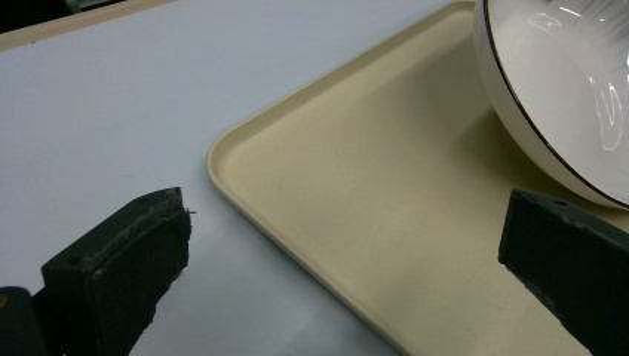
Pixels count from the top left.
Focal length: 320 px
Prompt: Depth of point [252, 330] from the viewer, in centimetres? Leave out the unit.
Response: 14.8

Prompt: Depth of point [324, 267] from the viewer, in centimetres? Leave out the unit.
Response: 16.7

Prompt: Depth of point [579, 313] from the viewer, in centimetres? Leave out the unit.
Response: 6.9

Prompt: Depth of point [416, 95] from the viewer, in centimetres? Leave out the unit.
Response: 26.5

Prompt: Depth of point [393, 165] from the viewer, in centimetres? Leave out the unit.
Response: 21.5

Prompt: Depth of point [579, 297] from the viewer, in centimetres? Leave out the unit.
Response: 6.9

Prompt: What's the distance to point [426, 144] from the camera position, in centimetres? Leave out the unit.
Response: 22.9

